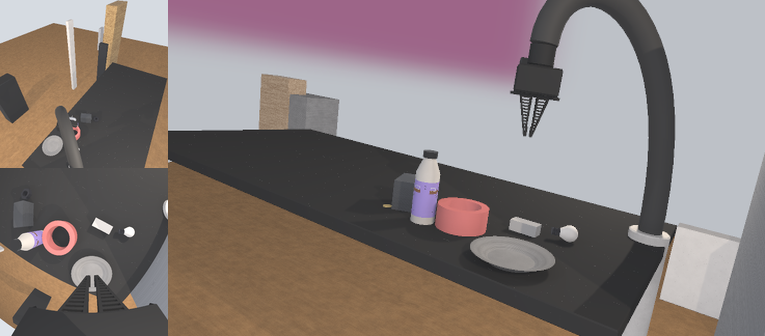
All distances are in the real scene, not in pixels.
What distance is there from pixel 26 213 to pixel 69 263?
0.237 meters

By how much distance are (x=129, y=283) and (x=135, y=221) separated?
9.88 inches

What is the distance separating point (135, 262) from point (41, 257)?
367mm

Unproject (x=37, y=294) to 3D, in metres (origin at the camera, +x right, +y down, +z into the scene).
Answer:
(-0.811, 0.738, 1.465)

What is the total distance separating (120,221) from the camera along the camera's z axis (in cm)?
30.6

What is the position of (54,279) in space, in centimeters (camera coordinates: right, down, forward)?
(-46.5, 43.3, 148.6)

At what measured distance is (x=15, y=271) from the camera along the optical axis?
153.3 centimetres

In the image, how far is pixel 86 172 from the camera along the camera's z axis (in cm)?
26.5

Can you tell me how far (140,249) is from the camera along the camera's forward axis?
1.068ft

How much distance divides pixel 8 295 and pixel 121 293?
2.624m

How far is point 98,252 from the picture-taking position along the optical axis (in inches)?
13.45

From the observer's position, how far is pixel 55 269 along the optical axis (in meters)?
0.372

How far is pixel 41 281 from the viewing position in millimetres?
1523

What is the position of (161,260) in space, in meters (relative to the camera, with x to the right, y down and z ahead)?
(0.438, 0.049, 0.436)

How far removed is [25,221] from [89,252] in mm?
247

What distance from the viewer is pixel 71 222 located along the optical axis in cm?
31.9

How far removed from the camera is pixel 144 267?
1.126 feet
